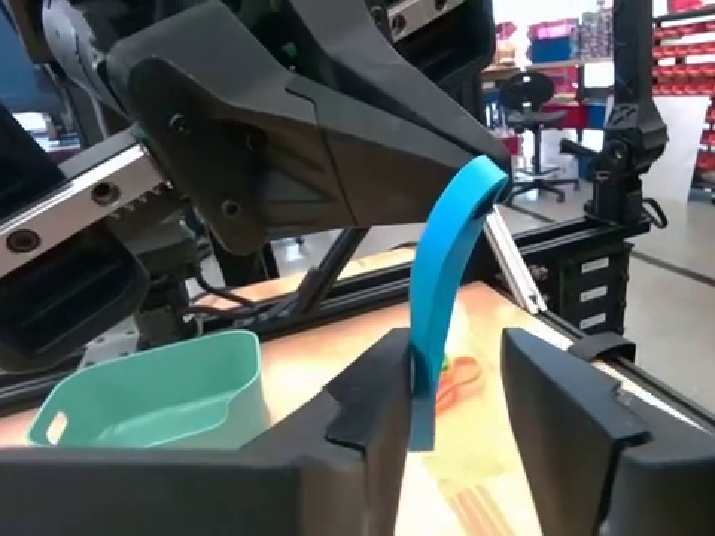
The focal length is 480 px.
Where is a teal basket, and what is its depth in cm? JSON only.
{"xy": [172, 396], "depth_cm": 41.1}
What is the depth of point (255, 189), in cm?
12.8
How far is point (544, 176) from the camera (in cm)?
388.5
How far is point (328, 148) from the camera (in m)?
0.10
